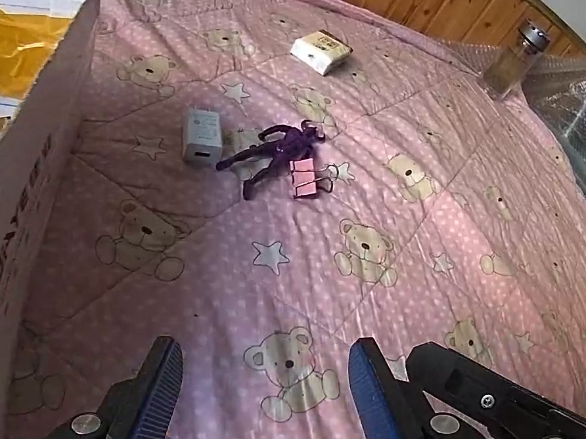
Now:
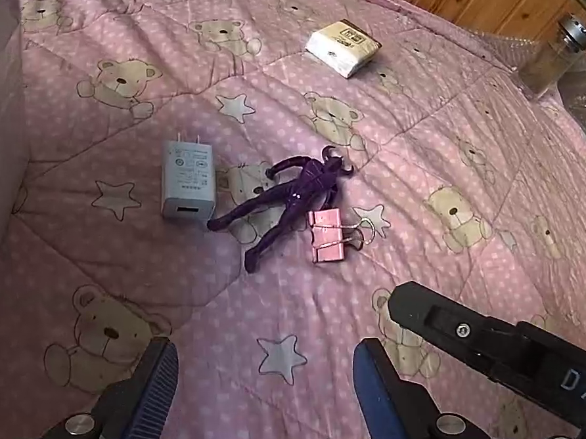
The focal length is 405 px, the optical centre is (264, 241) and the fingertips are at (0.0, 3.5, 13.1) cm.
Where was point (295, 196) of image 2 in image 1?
[279, 150]
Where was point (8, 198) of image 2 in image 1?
[71, 143]
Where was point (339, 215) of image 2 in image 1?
[313, 165]
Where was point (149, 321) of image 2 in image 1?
[174, 225]
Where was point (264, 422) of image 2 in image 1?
[257, 297]
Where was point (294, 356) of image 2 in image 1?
[279, 256]
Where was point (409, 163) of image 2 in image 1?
[371, 136]
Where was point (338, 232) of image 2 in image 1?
[312, 175]
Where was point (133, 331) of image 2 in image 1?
[162, 230]
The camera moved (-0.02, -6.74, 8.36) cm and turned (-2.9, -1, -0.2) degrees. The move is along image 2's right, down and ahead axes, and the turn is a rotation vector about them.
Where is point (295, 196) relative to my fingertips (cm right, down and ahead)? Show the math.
In image 1: (279, 150)
Lens distortion: small
With the camera's turn undone = (279, 150) rotated by (2.9, 1, 0.2) degrees = (287, 128)
Shift in y = 128 - 196 = -68 px
Pixels from centre = 128 - 241 = -113 px
Depth = (focal length * move down - pixels from centre * move ahead) / shift = (405 * (-6.74) - (-113) * 8.36) / (-68) = (-2729.7 - (-944.68)) / (-68) = -1785.02 / (-68) = 26.3 cm
Right of the camera = (x - centre x) * depth / focal length = (295 - 264) * 26.3 / 405 = 2.0 cm
Down from the camera = (y - centre y) * depth / focal length = (196 - 241) * 26.3 / 405 = -2.9 cm
From the fingertips = (right, down, depth) - fingertips = (2.0, -2.9, 26.3) - (0.0, 3.5, 13.1) = (2.0, -6.4, 13.2) cm
Between the fingers? no
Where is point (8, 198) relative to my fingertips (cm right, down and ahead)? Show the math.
In image 1: (71, 143)
Lens distortion: too large to triangulate
Estimated depth ≈ 18.5 cm
Right of the camera ≈ -13.7 cm
Down from the camera ≈ -2.3 cm
From the fingertips = (right, down, depth) - fingertips = (-13.7, -2.3, 18.5) - (0.0, 3.5, 13.1) = (-13.7, -5.8, 5.4) cm
Between the fingers? no
